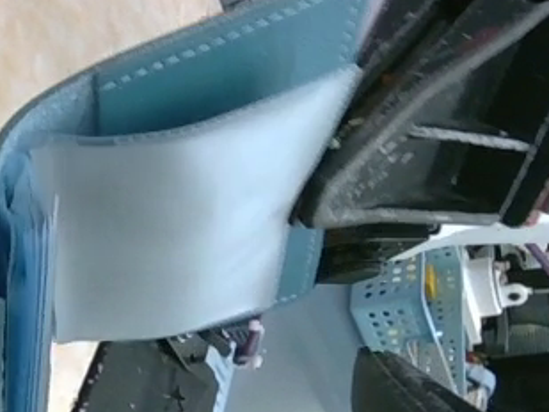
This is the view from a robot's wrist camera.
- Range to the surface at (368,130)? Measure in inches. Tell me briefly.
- The camera sees the surface at (368,130) at a depth of 7.1in.
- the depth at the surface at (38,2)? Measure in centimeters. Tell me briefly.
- The distance from the camera to the surface at (38,2) is 41.6cm.
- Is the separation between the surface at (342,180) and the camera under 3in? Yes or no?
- No
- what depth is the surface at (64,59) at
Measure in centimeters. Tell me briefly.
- The camera sees the surface at (64,59) at a depth of 43.0cm.
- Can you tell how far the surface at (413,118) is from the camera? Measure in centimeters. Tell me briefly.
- The surface at (413,118) is at a depth of 19.1cm.
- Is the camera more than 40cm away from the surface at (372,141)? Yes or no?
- No
